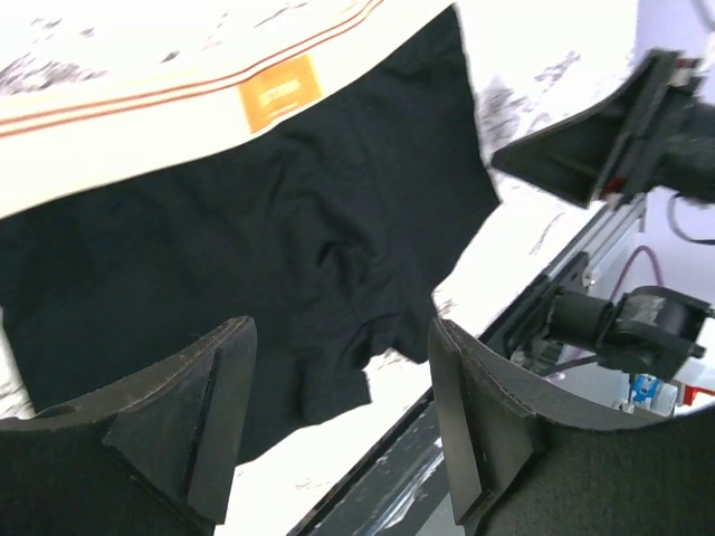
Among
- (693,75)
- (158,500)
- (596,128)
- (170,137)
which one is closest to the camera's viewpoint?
(158,500)

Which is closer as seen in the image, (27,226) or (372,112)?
(27,226)

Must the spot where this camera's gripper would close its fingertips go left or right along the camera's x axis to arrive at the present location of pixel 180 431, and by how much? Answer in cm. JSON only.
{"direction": "left", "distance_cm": 2.9}

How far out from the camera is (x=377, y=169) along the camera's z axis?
0.283 meters

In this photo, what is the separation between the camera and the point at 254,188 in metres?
0.228

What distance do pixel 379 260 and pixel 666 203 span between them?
59.7 centimetres

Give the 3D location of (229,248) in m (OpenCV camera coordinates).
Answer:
(-0.068, -0.013, 0.225)

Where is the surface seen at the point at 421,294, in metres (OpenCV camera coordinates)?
(0.046, 0.016, 0.331)

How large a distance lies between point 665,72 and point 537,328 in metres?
0.317

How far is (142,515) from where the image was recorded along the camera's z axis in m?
0.073

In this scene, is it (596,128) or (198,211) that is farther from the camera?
(596,128)

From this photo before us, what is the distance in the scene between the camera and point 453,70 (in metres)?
0.306

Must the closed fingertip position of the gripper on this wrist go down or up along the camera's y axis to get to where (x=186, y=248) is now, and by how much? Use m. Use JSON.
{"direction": "up", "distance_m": 0.031}

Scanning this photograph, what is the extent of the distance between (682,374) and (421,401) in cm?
25.5

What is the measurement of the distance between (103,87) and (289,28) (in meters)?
0.100

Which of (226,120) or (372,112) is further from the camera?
(372,112)

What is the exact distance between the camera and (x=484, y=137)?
36.9 centimetres

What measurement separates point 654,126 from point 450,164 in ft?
0.435

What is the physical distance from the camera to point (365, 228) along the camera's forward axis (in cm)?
27.7

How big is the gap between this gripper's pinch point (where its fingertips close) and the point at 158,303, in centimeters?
10.8

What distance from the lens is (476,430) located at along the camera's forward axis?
0.092 m

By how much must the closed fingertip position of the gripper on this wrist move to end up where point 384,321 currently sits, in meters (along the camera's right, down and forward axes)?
(0.023, 0.015, 0.161)

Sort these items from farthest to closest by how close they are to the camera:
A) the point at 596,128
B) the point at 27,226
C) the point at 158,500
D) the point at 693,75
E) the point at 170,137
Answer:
1. the point at 596,128
2. the point at 693,75
3. the point at 170,137
4. the point at 27,226
5. the point at 158,500

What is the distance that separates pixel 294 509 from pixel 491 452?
27.5 cm

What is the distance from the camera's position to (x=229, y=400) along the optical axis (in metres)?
0.118

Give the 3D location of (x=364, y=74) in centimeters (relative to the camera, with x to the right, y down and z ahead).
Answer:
(0.2, -11.9, 26.0)

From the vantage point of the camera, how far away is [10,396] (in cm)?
18.0
